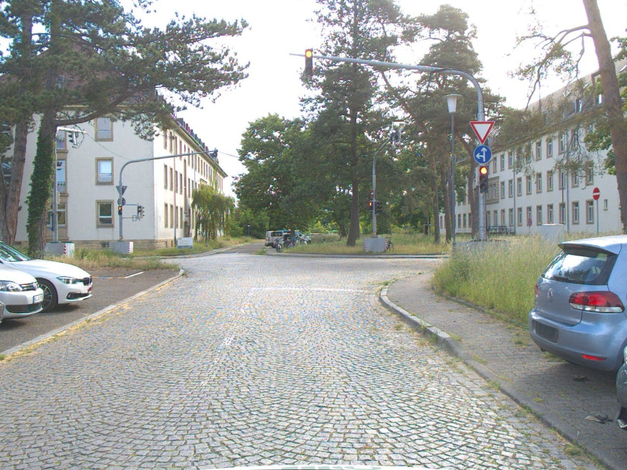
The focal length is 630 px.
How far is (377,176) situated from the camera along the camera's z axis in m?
45.6

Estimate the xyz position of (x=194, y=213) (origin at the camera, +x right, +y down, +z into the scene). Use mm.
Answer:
(-14647, -2579, 77697)

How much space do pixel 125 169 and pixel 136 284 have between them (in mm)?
35957

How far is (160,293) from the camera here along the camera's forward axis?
17163mm

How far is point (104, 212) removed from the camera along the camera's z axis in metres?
56.1

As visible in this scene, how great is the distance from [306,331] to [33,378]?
4.26m

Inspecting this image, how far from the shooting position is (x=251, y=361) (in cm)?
767

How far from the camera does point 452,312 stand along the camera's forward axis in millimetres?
11468

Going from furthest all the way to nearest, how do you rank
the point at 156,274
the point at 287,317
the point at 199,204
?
the point at 199,204 > the point at 156,274 > the point at 287,317

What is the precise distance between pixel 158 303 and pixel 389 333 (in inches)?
257

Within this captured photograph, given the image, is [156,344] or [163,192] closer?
[156,344]

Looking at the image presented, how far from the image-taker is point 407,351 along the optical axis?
847 centimetres

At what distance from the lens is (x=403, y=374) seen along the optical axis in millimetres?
7054

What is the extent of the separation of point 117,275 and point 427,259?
17.2 meters

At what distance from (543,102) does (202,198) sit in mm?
50459

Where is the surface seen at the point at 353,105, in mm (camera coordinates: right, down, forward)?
(2862, -8888, 45737)

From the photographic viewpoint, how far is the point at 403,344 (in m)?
9.00

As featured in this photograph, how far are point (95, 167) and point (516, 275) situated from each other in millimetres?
47515

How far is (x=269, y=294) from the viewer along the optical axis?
15638mm

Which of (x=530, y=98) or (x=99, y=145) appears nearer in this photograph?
(x=530, y=98)

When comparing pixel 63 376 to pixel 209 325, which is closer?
pixel 63 376

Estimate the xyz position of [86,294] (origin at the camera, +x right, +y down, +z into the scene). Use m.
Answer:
(-4.90, 1.22, 13.51)

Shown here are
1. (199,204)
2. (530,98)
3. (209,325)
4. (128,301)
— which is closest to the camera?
(209,325)
